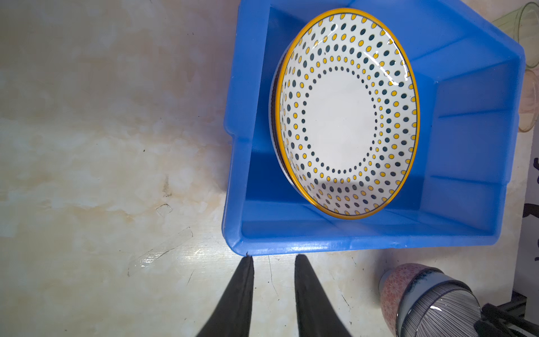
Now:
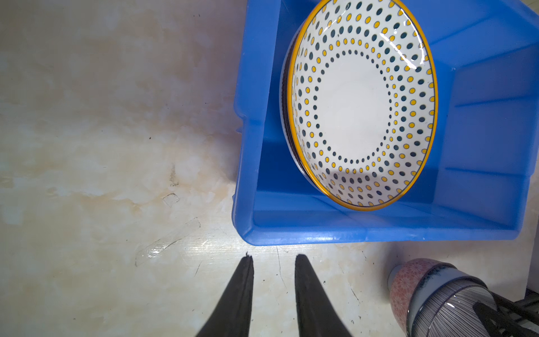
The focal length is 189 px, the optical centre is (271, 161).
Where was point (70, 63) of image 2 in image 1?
[66, 80]
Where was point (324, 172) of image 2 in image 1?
[312, 182]
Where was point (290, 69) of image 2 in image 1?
[278, 88]
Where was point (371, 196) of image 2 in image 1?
[358, 205]
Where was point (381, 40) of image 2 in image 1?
[366, 57]
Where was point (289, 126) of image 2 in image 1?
[277, 140]
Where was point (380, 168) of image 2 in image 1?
[366, 178]
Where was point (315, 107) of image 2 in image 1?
[303, 120]
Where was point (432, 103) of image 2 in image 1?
[415, 116]
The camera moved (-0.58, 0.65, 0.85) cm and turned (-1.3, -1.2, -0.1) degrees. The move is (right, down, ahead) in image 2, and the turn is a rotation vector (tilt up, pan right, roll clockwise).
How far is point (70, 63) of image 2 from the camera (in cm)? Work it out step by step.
In image 1: (66, 80)
Lens distortion: small, but non-square pixels can throw off triangulation
Depth ≈ 16.0 cm
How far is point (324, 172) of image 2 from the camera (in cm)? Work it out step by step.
In image 1: (312, 182)
Lens distortion: small
Without the rotation = (312, 182) rotated by (1.3, 1.2, 0.1) degrees = (316, 178)
Parallax in x = 316 − 324 = -8 px, too small to triangulate
Depth ≈ 19.7 cm
